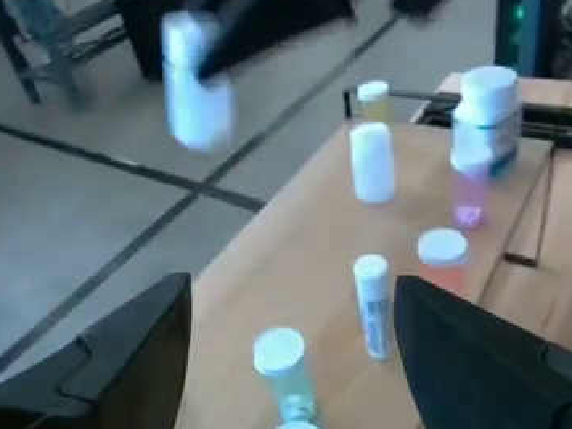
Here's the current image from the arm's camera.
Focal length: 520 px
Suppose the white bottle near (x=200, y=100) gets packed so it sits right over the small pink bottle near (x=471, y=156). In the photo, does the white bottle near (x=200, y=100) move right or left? right
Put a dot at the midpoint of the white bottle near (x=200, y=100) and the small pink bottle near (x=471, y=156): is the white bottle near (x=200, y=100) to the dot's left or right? left
